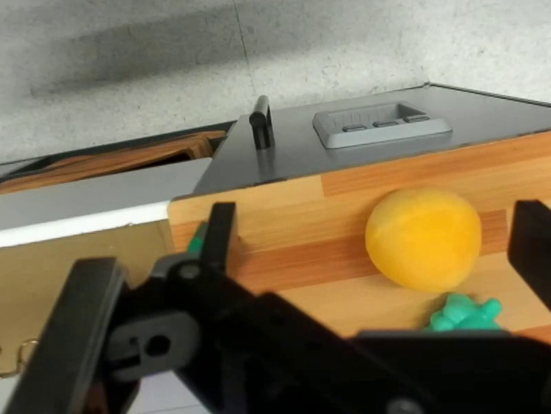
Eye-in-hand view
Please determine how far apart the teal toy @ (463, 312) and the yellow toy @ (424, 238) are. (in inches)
Somewhere around 2.4 inches.

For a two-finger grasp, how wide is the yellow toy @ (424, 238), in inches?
Approximately 2.9 inches.

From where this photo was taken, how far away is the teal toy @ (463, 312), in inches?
It's roughly 12.8 inches from the lens.

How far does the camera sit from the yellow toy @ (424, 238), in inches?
Its depth is about 12.0 inches.

